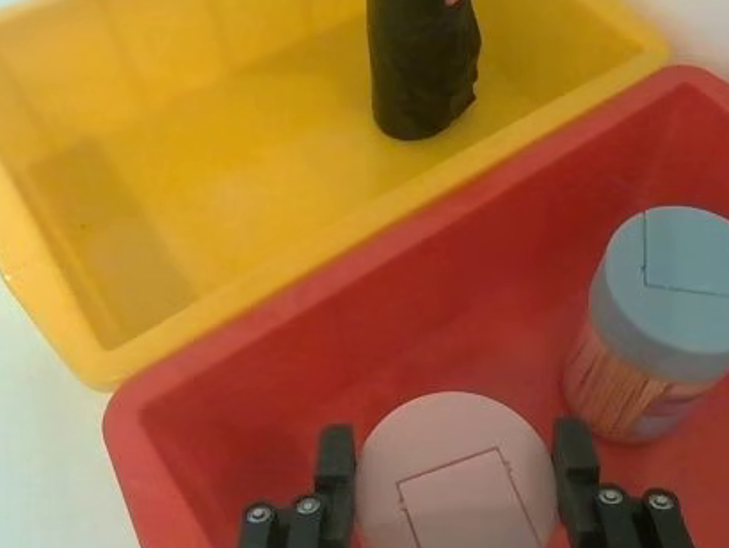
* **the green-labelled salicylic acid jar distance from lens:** Not visible
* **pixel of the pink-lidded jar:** column 447, row 493
